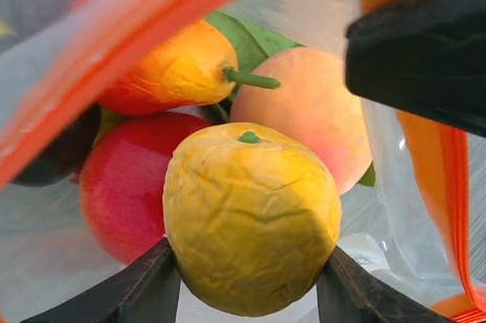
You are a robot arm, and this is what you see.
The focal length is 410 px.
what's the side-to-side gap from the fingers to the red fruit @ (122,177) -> 0.052 meters left
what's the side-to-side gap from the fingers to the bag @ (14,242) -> 0.139 meters left
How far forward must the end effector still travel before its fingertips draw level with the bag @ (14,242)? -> 0.052 meters
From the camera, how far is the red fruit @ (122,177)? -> 0.172 meters
